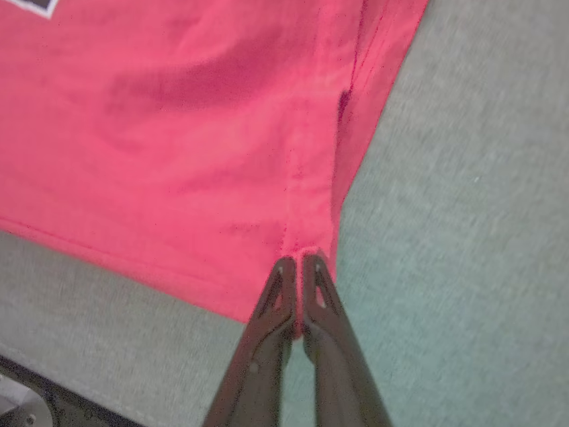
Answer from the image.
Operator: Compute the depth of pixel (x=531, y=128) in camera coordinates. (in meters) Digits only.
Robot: 0.147
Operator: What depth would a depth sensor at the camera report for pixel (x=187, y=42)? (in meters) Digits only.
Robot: 0.145
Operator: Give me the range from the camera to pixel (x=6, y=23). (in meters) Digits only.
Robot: 0.157
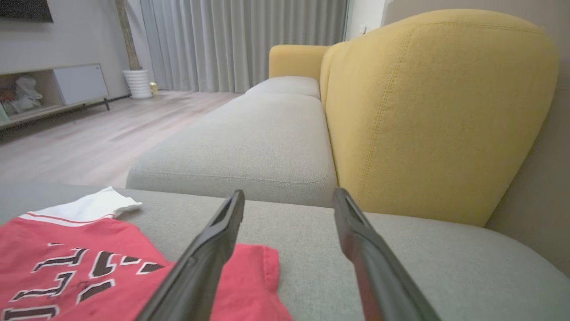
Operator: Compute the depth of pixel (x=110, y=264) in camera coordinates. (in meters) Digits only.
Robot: 0.207
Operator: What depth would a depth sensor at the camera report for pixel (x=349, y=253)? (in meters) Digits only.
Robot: 0.087
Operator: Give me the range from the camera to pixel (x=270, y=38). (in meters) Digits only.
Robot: 3.175
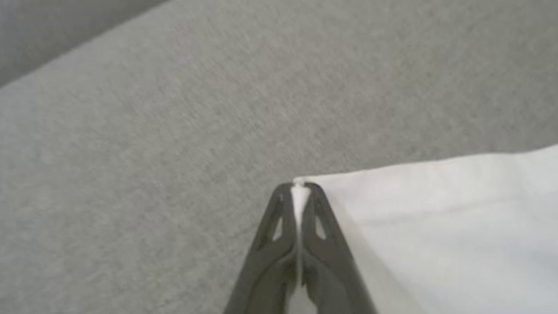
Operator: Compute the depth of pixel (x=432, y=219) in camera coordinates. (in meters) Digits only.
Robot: 0.113
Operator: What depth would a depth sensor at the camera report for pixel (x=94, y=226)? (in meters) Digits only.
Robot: 0.130
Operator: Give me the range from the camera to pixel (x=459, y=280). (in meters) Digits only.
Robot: 0.103
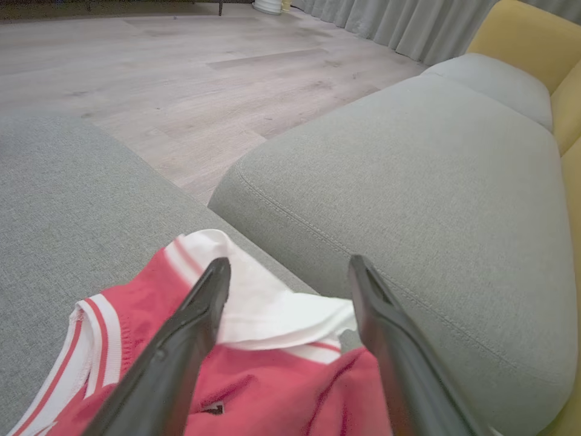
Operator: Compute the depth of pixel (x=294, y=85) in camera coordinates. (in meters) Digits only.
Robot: 1.731
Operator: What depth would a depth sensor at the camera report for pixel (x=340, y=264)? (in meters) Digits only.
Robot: 0.387
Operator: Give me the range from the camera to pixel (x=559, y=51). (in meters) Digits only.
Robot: 1.823
